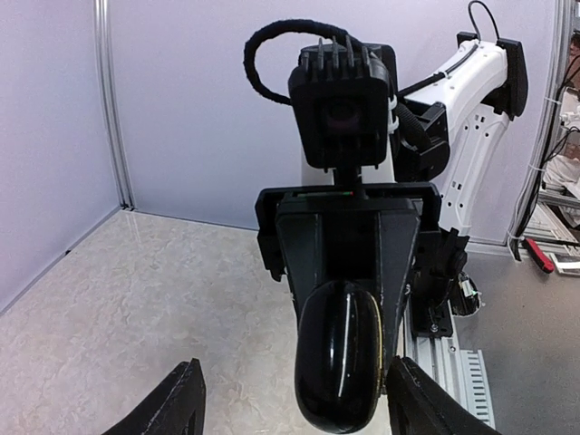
(1) Tell me the distance from the viewpoint to the charging case at 340,358. In m, please.
Solution: 0.083 m
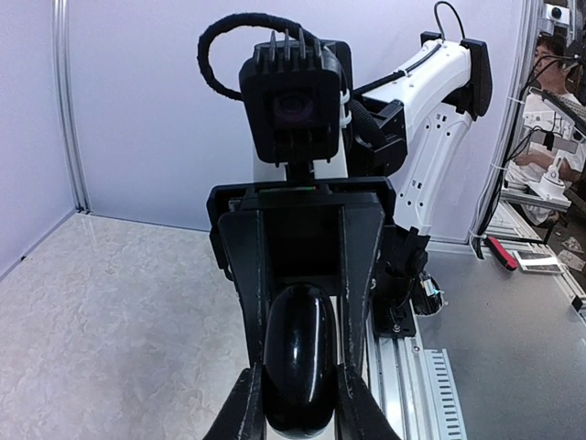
(2) Tell me the distance from the viewpoint to the glossy black case at 297,353. In m, please.
Solution: 0.084 m
